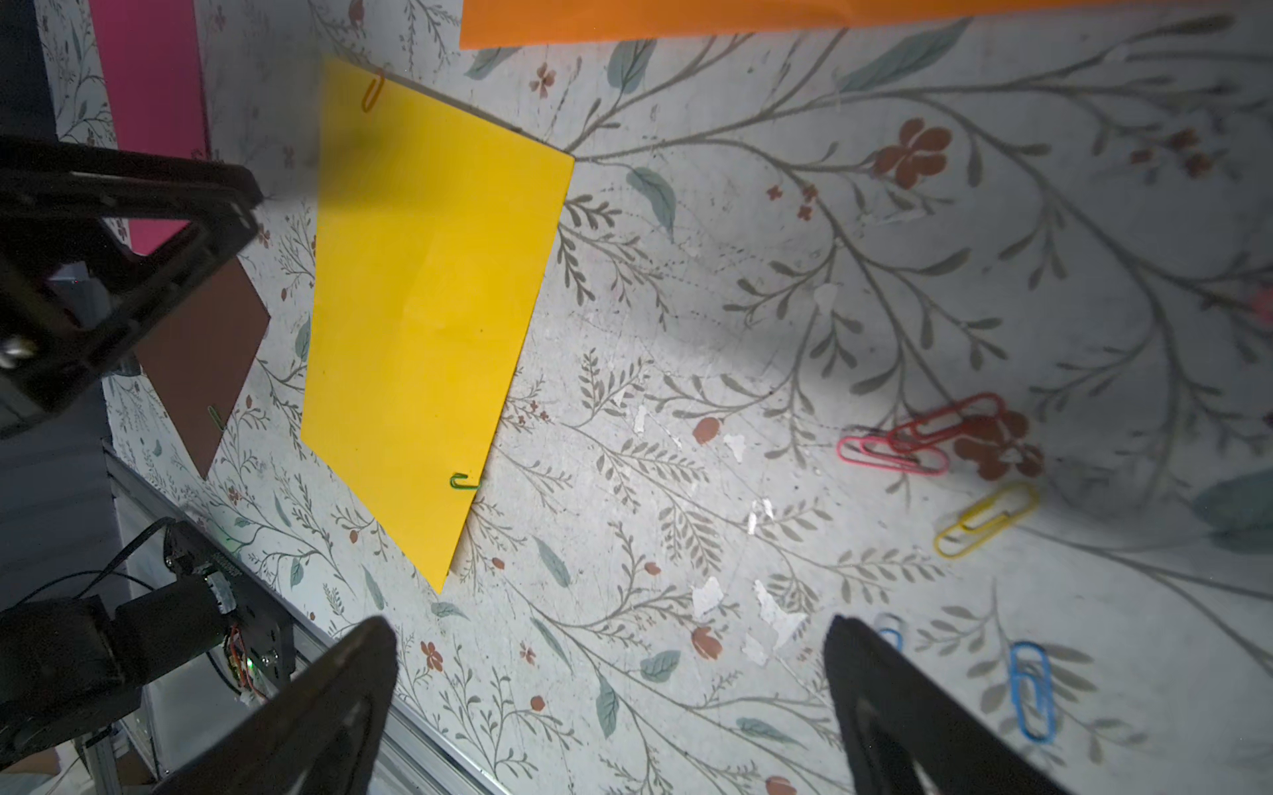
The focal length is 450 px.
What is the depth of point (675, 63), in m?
0.141
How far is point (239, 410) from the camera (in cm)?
33.1
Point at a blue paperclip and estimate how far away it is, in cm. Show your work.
Position in the image: (1041, 680)
Opposite edges: (1026, 641), (1037, 743)
Size in the image = sqrt((1037 - 1026)**2 + (743 - 641)**2) = 103 px
Physical size ~ 2.9 cm
Depth = focal length * physical size / size in the image = 450 * 2.9 / 103 = 12.7 cm
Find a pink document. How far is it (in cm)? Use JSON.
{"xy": [148, 37], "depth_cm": 29.7}
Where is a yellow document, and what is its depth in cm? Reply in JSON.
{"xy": [439, 191], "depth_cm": 19.8}
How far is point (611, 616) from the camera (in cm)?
19.3
